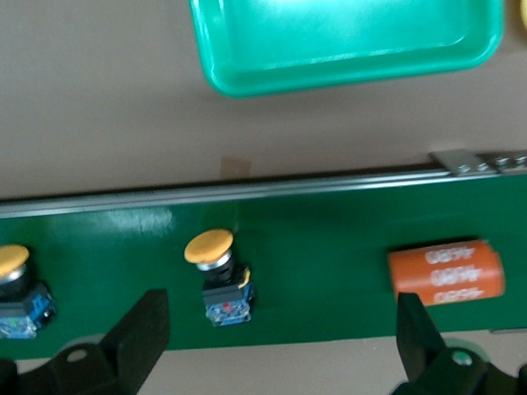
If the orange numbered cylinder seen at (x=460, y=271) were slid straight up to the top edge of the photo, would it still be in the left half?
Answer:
no
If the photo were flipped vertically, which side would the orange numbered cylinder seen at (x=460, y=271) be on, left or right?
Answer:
right
